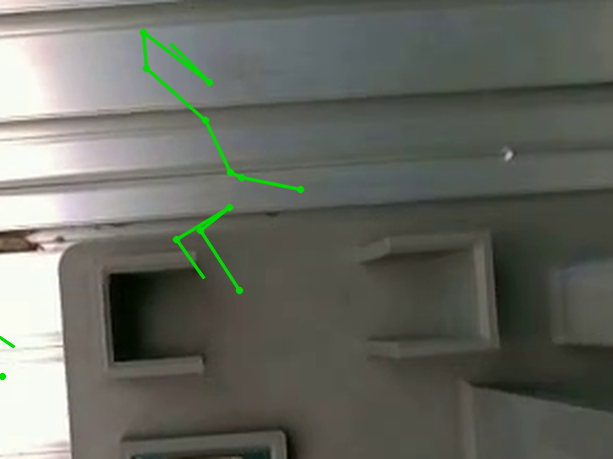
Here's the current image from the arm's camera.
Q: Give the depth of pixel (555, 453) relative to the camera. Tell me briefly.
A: Approximately 24.7 cm.
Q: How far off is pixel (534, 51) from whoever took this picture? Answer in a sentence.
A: The camera is 33.4 cm from pixel (534, 51).
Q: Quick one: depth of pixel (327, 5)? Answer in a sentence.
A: I'd estimate 32.3 cm.
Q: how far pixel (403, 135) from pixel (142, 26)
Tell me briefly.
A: Somewhere around 10.4 cm.
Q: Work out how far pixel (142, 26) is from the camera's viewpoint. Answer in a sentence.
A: Pixel (142, 26) sits about 31.0 cm away.
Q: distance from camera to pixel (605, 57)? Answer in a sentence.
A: Its depth is about 33.8 cm.
